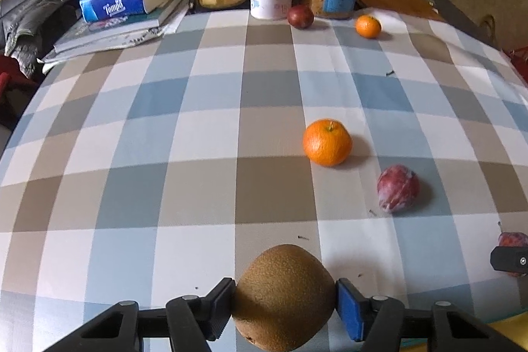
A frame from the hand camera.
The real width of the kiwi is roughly 54 mm.
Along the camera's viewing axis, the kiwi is 128 mm out.
